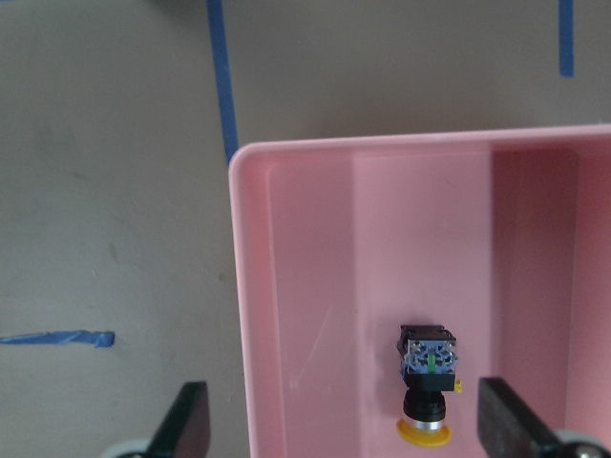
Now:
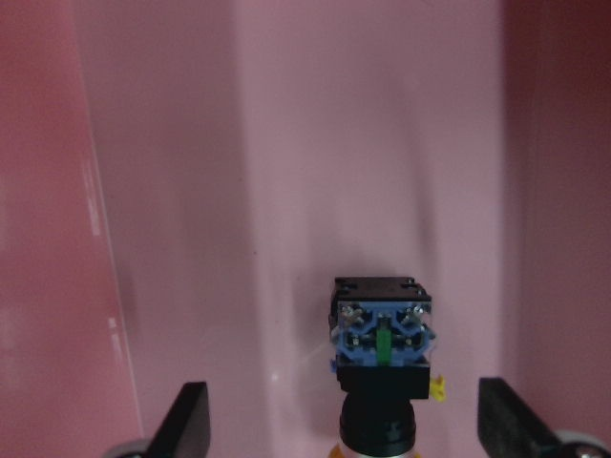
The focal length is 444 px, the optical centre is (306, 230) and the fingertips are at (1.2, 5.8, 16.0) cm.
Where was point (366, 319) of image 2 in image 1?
[422, 349]
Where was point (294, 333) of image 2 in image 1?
[376, 355]
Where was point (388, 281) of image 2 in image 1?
[430, 328]
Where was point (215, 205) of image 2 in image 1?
[336, 285]
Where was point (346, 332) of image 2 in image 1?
[412, 356]
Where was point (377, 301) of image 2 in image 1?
[428, 340]
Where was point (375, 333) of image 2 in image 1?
[427, 356]
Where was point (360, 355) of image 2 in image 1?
[419, 368]
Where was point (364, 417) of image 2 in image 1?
[419, 400]
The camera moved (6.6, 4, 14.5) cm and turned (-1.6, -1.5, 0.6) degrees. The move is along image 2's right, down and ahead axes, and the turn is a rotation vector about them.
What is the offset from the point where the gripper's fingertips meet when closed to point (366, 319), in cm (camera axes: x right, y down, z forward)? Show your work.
In image 1: (422, 349)
Lens distortion: small
With the camera's turn undone = (422, 349) rotated by (1.6, 1.5, -0.6) degrees = (435, 335)
Shift in x = 435 - 366 = 69 px
Pixels from centre = 435 - 306 = 129 px
Depth = (focal length · move right - pixels from centre · move ahead) / shift = (444 · 6.6 - 129 · 14.5) / 69 = (2930.4 - 1870.5) / 69 = 1059.9 / 69 = 15.4 cm
Right of the camera = (x - centre x) · depth / focal length = (366 - 306) · 15.4 / 444 = 2.1 cm
Down from the camera = (y - centre y) · depth / focal length = (319 - 230) · 15.4 / 444 = 3.1 cm
From the fingertips = (right, down, depth) - fingertips = (2.1, 3.1, 15.4) - (1.2, 5.8, 16.0) = (0.9, -2.7, -0.6) cm
Would the fingertips close on that exact spot? no
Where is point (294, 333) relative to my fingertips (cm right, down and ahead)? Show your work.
In image 1: (376, 355)
Lens distortion: small
With the camera's turn undone = (376, 355) rotated by (1.6, 1.5, -0.6) degrees = (389, 341)
Shift in x = 389 - 294 = 95 px
Pixels from centre = 389 - 306 = 83 px
Depth = (focal length · move right - pixels from centre · move ahead) / shift = (444 · 6.6 - 83 · 14.5) / 95 = (2930.4 - 1203.5) / 95 = 1726.9 / 95 = 18.2 cm
Right of the camera = (x - centre x) · depth / focal length = (294 - 306) · 18.2 / 444 = -0.5 cm
Down from the camera = (y - centre y) · depth / focal length = (333 - 230) · 18.2 / 444 = 4.2 cm
From the fingertips = (right, down, depth) - fingertips = (-0.5, 4.2, 18.2) - (1.2, 5.8, 16.0) = (-1.7, -1.6, 2.2) cm
Would the fingertips close on that exact spot? no
